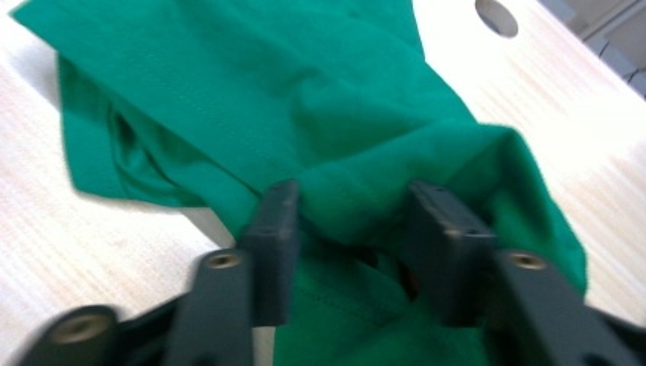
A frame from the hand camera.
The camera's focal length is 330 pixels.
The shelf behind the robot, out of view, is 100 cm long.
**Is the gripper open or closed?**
The gripper is open, with a gap between its fingers.

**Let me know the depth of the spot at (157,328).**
6.0 cm.

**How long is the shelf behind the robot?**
The shelf behind the robot is 100 cm long.

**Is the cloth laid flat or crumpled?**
Crumpled, with raised folds

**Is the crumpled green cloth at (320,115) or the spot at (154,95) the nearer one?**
The spot at (154,95).

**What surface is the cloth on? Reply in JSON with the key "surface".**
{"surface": "light wood-grain tabletop"}

